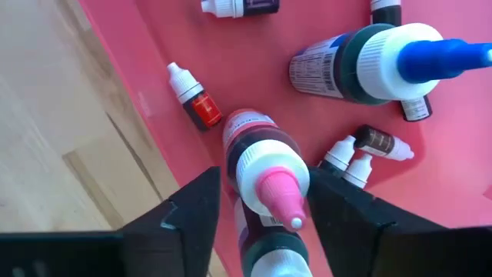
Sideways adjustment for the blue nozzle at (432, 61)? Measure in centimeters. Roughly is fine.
5 centimeters right

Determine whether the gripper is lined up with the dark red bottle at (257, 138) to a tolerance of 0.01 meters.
no

